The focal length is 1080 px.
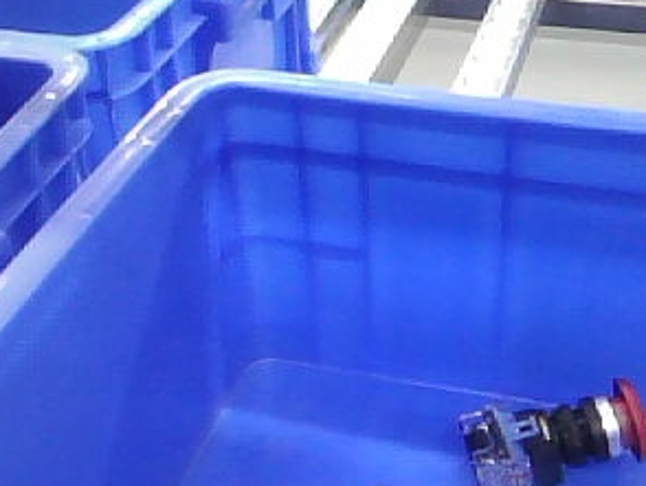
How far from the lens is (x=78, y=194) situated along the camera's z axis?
1.332 feet

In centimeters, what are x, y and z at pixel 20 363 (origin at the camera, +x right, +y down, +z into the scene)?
(-9.9, 4.0, 35.6)

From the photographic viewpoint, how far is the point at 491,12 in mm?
958

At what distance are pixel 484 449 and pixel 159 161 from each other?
0.185 metres

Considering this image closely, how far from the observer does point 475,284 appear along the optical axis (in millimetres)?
495

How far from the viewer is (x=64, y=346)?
0.381m

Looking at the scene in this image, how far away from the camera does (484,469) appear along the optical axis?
462mm

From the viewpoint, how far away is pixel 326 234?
1.656 feet

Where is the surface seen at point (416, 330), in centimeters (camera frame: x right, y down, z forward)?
(4.5, 4.3, 52.2)

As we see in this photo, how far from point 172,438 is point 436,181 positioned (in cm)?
16.4

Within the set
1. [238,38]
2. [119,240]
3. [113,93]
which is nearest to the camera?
[119,240]

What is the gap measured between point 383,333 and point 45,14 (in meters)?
0.483

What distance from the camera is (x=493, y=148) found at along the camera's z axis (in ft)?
1.482

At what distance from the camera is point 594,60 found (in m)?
1.011

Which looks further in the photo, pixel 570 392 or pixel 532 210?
pixel 570 392

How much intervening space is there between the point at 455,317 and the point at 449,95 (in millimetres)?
111

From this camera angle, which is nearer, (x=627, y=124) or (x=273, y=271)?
(x=627, y=124)

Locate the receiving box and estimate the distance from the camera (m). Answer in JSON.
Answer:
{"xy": [315, 128], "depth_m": 0.474}
